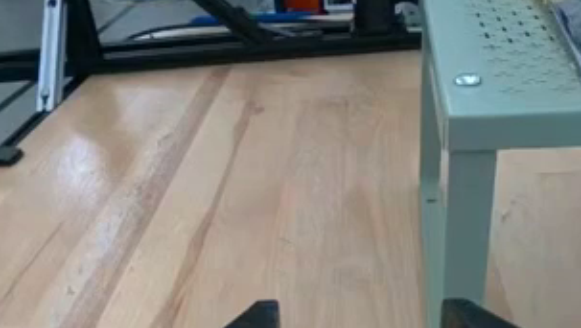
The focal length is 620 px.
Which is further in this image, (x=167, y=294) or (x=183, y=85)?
(x=183, y=85)

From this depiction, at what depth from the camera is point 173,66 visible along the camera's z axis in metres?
0.78

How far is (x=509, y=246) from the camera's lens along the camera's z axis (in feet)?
1.26

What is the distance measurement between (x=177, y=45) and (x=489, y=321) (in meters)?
0.76

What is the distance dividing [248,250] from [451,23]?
20.4 centimetres

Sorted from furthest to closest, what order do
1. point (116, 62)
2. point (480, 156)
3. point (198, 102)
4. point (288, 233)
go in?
point (116, 62)
point (198, 102)
point (288, 233)
point (480, 156)

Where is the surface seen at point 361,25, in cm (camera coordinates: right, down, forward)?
(8.4, -16.1, 74.6)

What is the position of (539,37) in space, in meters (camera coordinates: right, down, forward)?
(0.099, -0.050, 0.249)

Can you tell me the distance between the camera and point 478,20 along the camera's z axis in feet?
0.92

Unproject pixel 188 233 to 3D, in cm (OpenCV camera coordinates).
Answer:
(-7.2, 4.9, 43.8)

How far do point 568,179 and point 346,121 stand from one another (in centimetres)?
20.6

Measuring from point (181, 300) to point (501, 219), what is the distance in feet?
0.71

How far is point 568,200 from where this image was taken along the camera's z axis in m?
0.42

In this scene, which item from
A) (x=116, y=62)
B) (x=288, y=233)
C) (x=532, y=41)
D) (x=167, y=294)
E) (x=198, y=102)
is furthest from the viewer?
(x=116, y=62)

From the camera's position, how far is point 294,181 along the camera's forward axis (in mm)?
487

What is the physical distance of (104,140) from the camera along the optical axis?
604 mm

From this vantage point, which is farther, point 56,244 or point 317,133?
point 317,133

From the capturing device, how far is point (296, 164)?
1.685ft

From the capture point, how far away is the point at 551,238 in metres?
0.38

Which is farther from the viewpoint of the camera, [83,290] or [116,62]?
[116,62]

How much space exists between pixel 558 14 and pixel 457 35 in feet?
0.14

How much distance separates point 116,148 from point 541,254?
38.6cm

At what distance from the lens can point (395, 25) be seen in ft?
2.44
